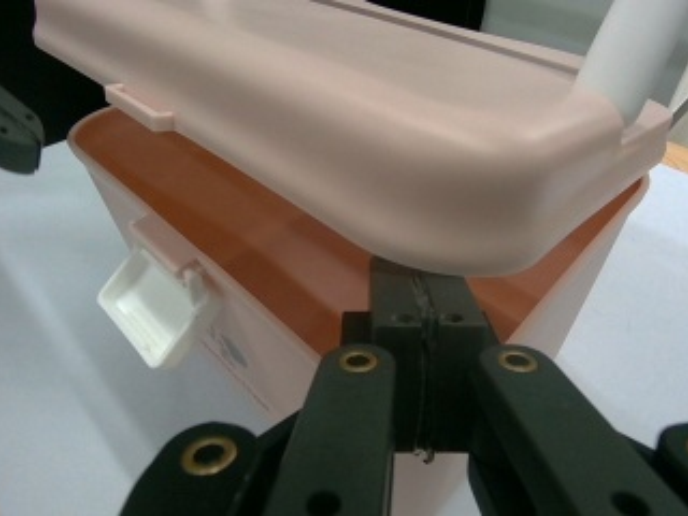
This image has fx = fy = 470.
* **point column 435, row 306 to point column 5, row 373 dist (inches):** 11.6
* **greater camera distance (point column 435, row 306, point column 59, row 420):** point column 59, row 420
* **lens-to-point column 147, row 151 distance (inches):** 8.0
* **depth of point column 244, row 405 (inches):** 10.0
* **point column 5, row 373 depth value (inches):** 11.0
